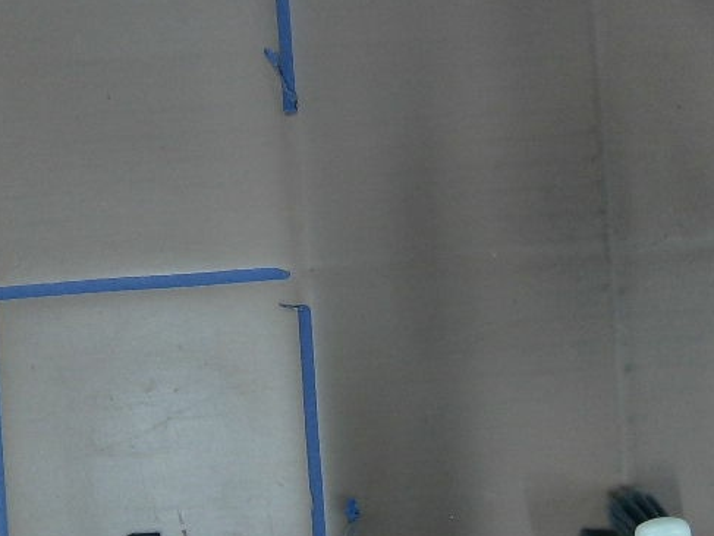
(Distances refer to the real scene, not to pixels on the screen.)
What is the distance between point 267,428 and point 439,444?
13.2cm

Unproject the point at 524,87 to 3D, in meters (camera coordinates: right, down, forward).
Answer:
(0.128, -0.139, 0.537)

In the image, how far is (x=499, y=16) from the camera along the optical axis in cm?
53.9

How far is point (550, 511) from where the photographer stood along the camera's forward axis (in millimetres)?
521

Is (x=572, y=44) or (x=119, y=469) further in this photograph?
(x=572, y=44)

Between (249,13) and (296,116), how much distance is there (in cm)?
8.6

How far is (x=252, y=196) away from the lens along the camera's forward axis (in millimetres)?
520

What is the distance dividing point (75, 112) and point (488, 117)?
31.6 cm

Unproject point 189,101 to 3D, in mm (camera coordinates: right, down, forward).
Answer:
(-128, -127, 521)

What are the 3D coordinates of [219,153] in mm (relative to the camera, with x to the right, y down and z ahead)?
(-105, -88, 520)

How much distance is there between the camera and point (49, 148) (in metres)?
0.512

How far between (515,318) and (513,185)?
10.3cm

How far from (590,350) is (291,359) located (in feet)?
0.754

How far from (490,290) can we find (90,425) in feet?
1.057

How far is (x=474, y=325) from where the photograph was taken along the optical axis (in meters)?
0.525

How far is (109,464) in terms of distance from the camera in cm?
50.1

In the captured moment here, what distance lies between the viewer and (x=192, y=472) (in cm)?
50.5

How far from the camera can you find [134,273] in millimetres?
511

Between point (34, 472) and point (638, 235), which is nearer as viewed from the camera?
point (34, 472)

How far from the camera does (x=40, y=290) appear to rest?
50.5 cm
